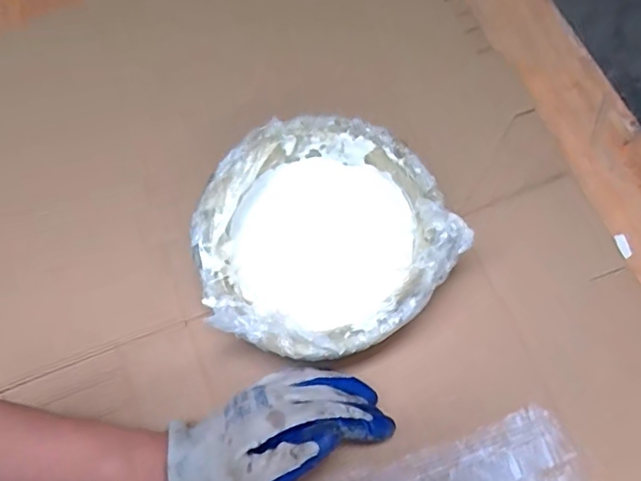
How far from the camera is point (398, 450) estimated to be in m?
0.435

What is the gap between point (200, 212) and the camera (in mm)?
433

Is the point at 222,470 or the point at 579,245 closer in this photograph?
the point at 222,470

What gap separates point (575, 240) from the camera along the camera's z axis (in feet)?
1.586

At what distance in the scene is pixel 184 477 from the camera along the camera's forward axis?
1.230 ft

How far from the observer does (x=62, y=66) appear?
26.83 inches

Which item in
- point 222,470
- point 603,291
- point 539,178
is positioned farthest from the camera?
point 539,178

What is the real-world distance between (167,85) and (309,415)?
2.291 feet

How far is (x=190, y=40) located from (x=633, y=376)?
703 mm

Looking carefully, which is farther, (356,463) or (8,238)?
(8,238)

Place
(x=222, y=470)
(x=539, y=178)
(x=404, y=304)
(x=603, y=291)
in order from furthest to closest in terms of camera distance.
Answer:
(x=539, y=178)
(x=603, y=291)
(x=404, y=304)
(x=222, y=470)

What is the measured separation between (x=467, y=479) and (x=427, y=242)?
18.4 centimetres

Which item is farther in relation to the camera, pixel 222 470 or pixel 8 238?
pixel 8 238

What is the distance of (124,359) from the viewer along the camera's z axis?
1.547 feet

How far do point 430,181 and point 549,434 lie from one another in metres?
0.217

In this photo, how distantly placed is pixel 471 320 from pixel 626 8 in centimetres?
142.2

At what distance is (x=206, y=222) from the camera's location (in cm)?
43.5

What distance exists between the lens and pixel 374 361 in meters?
0.455

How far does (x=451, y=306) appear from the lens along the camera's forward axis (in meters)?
0.466

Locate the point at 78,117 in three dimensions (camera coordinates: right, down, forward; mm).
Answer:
(-336, -171, 767)

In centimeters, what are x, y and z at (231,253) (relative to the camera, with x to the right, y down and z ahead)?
(-7.3, 1.0, 45.1)

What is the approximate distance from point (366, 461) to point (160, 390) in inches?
7.03

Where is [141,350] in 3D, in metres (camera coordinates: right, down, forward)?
(-0.153, 0.094, 0.471)
